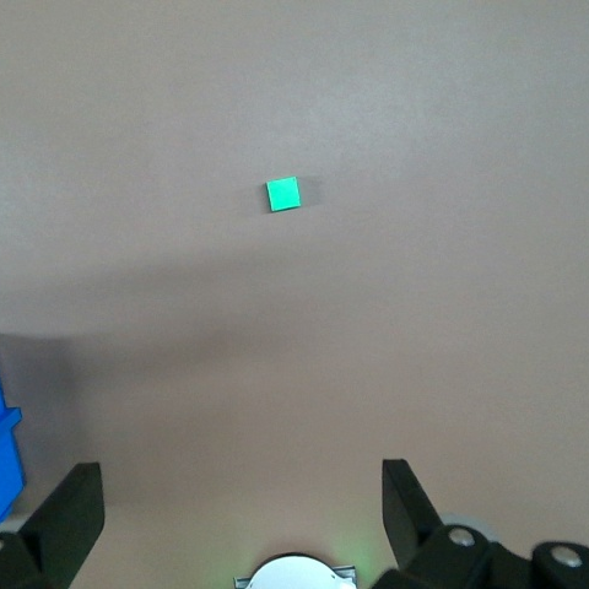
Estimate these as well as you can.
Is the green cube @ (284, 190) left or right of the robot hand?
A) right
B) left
A
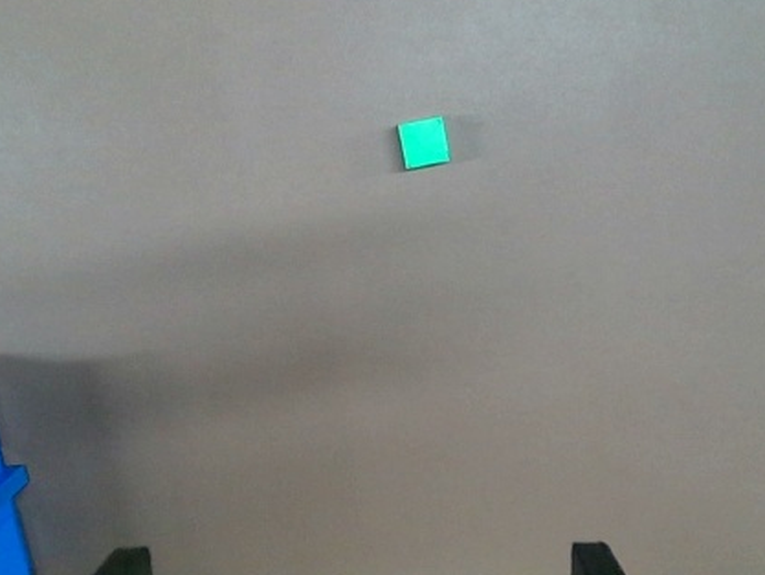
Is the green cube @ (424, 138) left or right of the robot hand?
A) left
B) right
B
